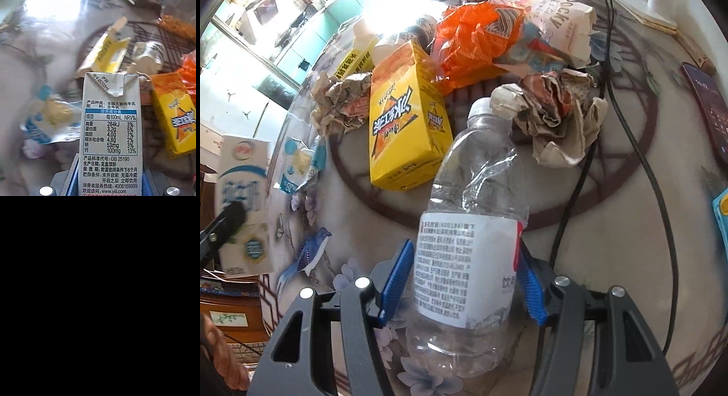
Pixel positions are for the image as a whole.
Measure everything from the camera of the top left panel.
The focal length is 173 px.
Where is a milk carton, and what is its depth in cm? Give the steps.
Location: (111, 140)
Edges: (79, 158), (142, 158)
Span in the image = 142 - 79 = 63 px
True span ≈ 3.8 cm
Depth = focal length * true span / span in the image = 173 * 3.8 / 63 = 10.4 cm
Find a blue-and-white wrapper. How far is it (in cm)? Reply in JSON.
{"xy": [50, 124], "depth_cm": 22.5}
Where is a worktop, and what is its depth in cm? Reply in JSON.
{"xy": [2, 101], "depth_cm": 23.6}
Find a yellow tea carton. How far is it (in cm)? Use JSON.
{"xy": [178, 116], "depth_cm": 23.5}
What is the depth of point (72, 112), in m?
0.234
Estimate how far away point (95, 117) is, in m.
0.112
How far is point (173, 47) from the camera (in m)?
0.405
